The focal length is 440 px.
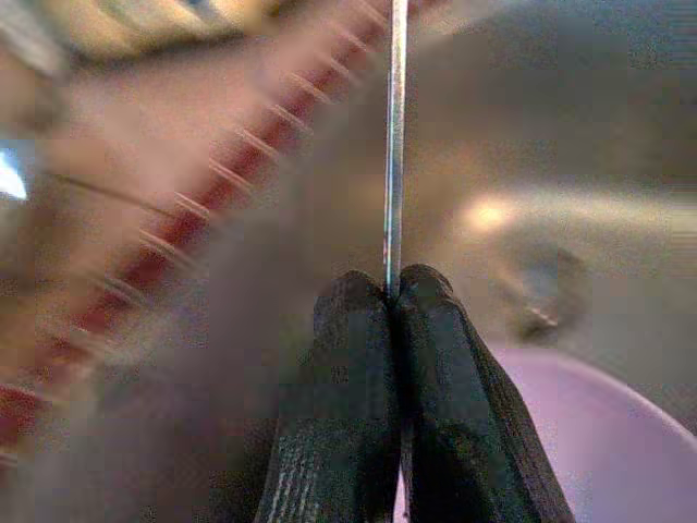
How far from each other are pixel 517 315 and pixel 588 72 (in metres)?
0.13

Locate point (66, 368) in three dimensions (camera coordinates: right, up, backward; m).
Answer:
(-0.091, -0.037, -0.140)

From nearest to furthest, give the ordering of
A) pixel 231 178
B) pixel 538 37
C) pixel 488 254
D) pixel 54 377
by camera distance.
pixel 54 377, pixel 231 178, pixel 538 37, pixel 488 254

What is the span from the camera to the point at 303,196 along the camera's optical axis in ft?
0.65

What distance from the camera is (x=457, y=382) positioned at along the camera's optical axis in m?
0.06

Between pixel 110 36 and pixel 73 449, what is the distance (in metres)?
0.26

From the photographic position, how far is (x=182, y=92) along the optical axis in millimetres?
265

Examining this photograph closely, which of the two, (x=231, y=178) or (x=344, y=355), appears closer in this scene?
(x=344, y=355)

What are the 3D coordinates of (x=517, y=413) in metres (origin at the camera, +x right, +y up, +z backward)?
(0.024, -0.023, -0.061)

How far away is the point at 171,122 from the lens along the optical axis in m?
0.24

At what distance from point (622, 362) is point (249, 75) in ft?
0.80

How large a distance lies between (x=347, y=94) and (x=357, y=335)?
164mm

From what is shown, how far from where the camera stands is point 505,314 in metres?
0.26

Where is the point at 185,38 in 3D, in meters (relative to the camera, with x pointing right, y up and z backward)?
(-0.094, 0.123, -0.248)

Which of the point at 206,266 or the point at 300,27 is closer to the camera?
the point at 206,266

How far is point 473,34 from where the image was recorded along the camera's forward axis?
21.5cm

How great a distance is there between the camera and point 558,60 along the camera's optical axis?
0.21 metres

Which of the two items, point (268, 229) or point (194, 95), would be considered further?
point (194, 95)

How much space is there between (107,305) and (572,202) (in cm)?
24.8

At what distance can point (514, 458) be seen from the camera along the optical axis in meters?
0.06

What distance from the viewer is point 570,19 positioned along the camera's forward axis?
0.20m

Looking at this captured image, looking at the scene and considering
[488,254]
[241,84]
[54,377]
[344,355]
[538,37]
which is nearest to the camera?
[344,355]

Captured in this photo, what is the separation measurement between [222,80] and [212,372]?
0.550 ft
